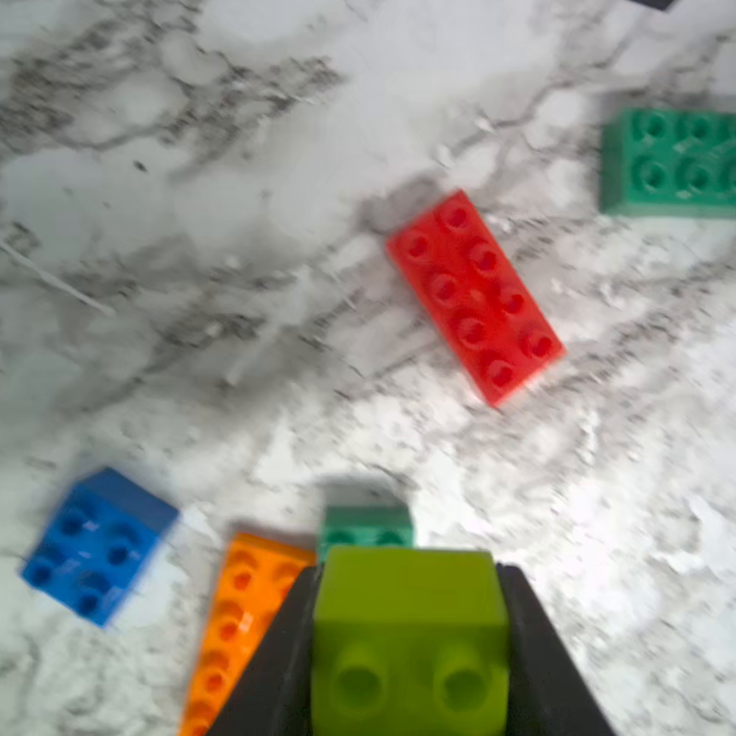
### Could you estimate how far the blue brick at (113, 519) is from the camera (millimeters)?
It's about 149 millimeters away.

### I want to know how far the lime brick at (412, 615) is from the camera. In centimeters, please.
I'd estimate 7.1 centimeters.

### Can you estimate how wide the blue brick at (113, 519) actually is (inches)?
1.1 inches or so.

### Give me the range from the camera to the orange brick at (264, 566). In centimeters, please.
It's 16.1 centimeters away.

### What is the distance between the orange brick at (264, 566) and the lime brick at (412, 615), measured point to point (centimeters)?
Approximately 10.8 centimeters.

